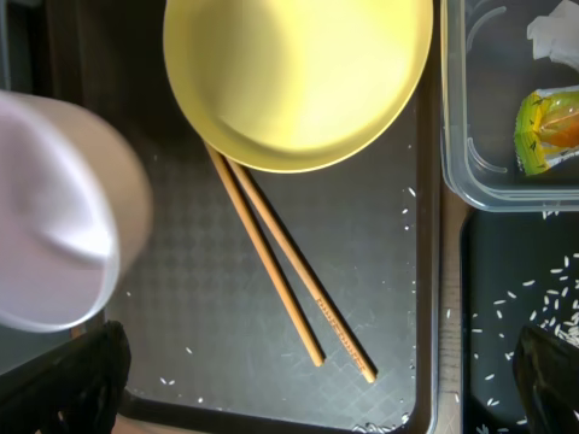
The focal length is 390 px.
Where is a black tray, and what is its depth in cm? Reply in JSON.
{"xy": [516, 245], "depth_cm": 25.4}
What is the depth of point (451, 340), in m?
0.272
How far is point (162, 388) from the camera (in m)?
0.344
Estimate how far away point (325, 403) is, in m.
0.304
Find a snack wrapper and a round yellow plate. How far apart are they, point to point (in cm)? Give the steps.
Snack wrapper: pixel (575, 118), depth ≈ 21.8 cm
Round yellow plate: pixel (293, 71), depth ≈ 27.7 cm
Offset in the image plane ≈ 16.9 cm
Depth offset = 27.7 − 21.8 = 5.9 cm
Total distance = √(offset in the image plane² + depth offset²) = √(16.9² + 5.9²) = 17.9 cm
